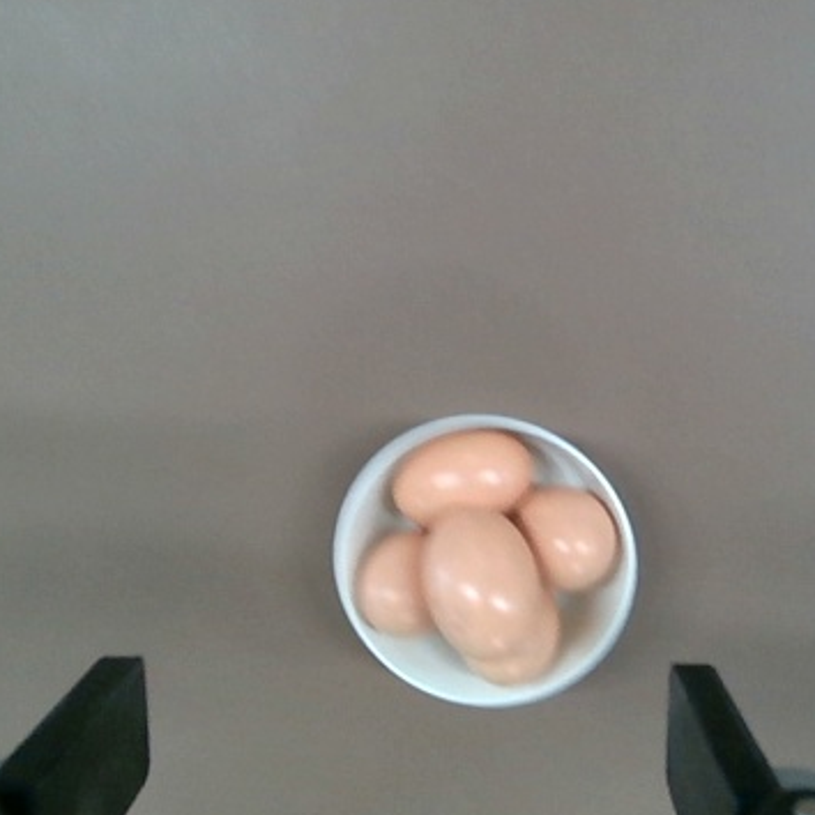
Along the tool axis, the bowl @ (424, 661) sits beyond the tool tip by 8 inches.
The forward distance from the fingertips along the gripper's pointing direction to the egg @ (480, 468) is 8 inches.
